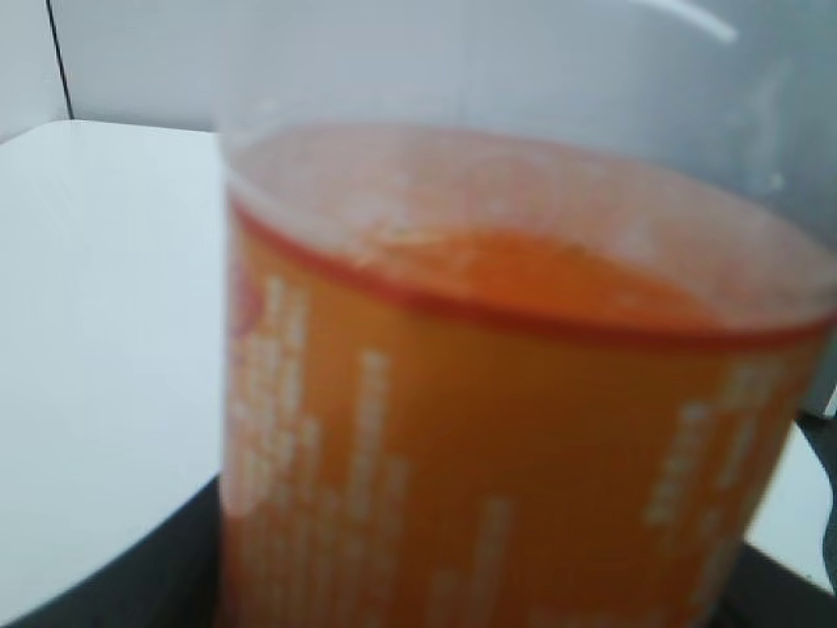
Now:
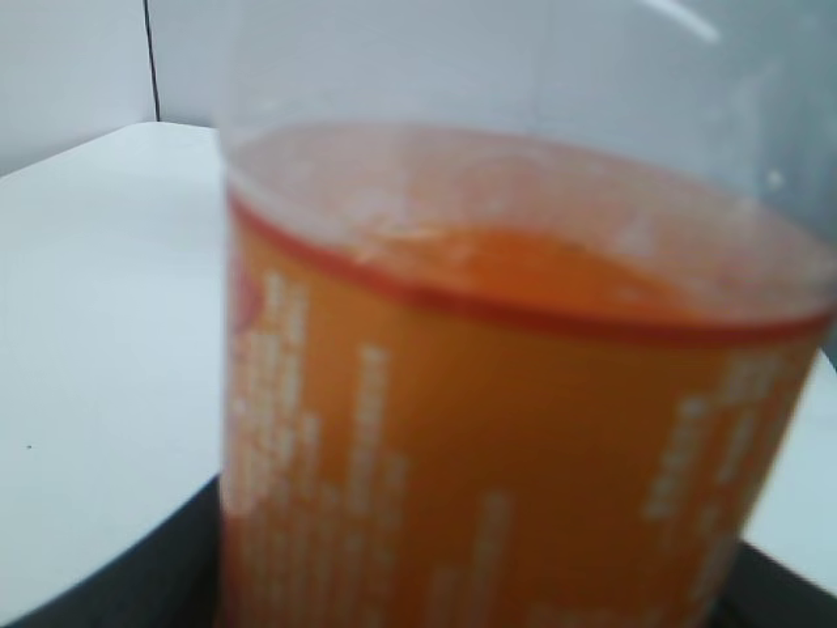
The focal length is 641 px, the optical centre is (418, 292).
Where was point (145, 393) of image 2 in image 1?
[104, 419]
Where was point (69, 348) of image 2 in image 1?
[19, 378]
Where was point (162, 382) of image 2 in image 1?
[120, 407]
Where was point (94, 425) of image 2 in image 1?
[55, 458]
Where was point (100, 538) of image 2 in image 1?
[75, 574]
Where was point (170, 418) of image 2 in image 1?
[132, 443]
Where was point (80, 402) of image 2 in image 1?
[37, 435]
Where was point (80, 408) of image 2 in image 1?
[38, 442]
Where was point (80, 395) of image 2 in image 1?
[36, 428]
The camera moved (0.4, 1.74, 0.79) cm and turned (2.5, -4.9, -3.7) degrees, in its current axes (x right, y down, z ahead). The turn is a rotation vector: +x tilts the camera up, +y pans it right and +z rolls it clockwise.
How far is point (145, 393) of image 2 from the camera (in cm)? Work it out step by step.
Match in image 1: (104, 419)
Lens distortion: small
Without the rotation = (104, 419) rotated by (-2.5, 4.9, 3.7) degrees = (159, 425)
Shift in y = 425 − 393 = 32 px
Pixels from centre = 425 − 292 = 133 px
Depth = (focal length × move down − pixels from centre × move ahead) / shift = (641 × 1.74 − 133 × 0.79) / 32 = (1115.34 − 105.07) / 32 = 1010.27 / 32 = 31.6 cm
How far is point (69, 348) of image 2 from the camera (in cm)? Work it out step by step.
Match in image 1: (19, 378)
Lens distortion: small
Without the rotation = (19, 378) rotated by (-2.5, 4.9, 3.7) degrees = (84, 379)
Shift in y = 379 − 348 = 31 px
Pixels from centre = 379 − 292 = 87 px
Depth = (focal length × move down − pixels from centre × move ahead) / shift = (641 × 1.74 − 87 × 0.79) / 31 = (1115.34 − 68.73) / 31 = 1046.61 / 31 = 33.8 cm
